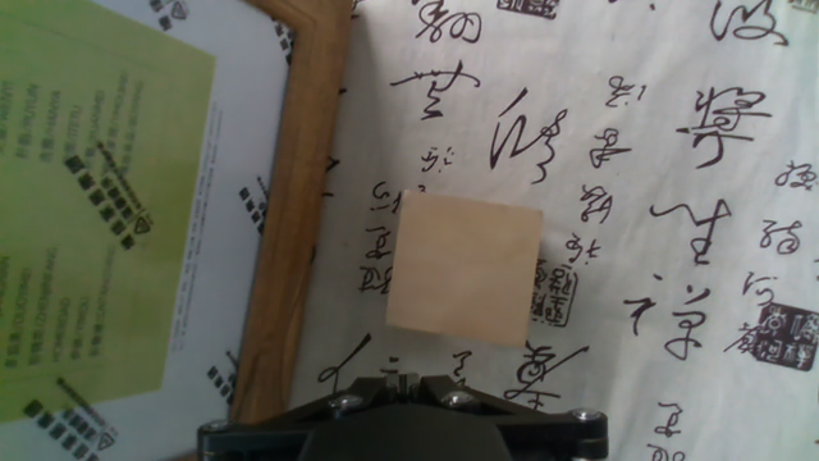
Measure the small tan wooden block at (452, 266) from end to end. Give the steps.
Real size ≈ 6.2 cm
Endpoints: (394, 258), (533, 279)
Size in the image = √((533 - 394)² + (279 - 258)²) = 141 px
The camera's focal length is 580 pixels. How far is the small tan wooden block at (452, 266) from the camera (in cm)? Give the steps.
Depth = focal length × real size / size in the image = 580 × 6.2 / 141 = 25.5 cm
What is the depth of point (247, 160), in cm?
27.1
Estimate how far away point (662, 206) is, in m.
0.304
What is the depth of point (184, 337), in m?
0.256
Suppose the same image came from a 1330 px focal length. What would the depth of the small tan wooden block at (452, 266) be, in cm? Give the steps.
Depth = focal length × real size / size in the image = 1330 × 6.2 / 141 = 58.5 cm
